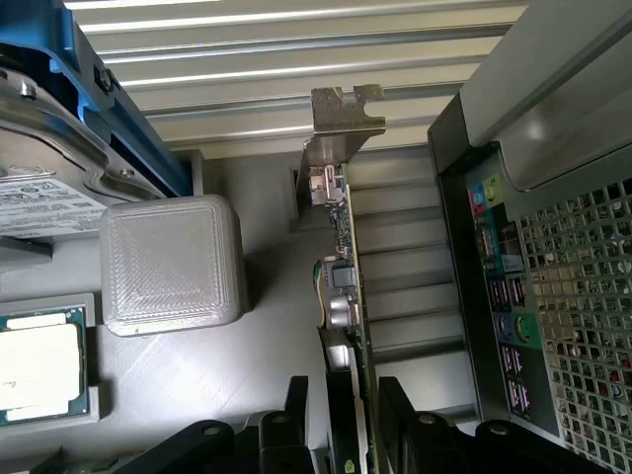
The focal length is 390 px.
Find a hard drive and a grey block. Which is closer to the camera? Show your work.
Hard drive: at (44, 203), depth ≈ 14.3 cm
Grey block: at (173, 262), depth ≈ 7.9 cm
Depths: 7.9 < 14.3
Closer: grey block
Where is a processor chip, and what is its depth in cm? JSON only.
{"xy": [40, 370], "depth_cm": 19.0}
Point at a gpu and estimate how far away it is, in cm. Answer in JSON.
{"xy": [352, 260], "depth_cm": 14.1}
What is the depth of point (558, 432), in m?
0.168
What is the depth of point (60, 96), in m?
0.087
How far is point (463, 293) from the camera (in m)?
0.215
